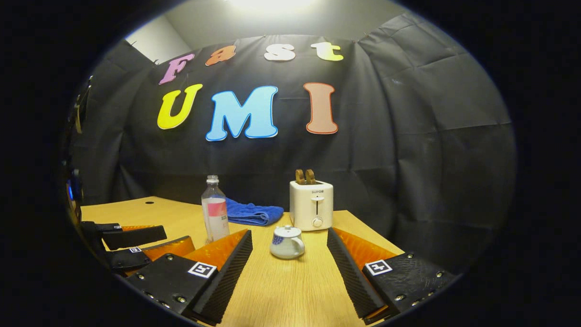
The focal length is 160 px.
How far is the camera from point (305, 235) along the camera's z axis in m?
0.404

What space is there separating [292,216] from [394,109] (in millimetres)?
672

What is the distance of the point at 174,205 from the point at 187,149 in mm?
332

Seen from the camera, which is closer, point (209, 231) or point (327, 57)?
point (209, 231)

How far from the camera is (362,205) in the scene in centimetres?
61.7

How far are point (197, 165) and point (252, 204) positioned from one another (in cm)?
34.0

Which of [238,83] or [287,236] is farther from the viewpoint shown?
[238,83]

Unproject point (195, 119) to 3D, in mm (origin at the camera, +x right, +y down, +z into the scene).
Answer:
(-481, -256, 635)

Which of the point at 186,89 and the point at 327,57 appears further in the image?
the point at 327,57

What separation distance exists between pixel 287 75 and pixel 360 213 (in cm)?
86.4

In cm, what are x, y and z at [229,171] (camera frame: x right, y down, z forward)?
(-27.3, 4.0, 64.3)

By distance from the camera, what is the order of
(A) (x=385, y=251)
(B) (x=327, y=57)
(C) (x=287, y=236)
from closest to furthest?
(A) (x=385, y=251)
(C) (x=287, y=236)
(B) (x=327, y=57)

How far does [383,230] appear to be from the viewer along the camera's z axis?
520 mm

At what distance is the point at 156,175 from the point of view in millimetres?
612

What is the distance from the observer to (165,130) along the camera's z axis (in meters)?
0.616

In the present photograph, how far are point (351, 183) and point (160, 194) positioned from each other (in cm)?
104.6

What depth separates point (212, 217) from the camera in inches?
11.55

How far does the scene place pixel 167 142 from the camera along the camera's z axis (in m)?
0.619

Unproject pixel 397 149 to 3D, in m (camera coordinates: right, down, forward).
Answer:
(0.448, -0.067, 0.521)

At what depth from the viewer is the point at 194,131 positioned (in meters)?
0.634

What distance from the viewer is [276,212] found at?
0.551m

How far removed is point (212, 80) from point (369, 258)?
0.974m

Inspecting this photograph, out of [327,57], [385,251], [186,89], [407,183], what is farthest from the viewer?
[327,57]
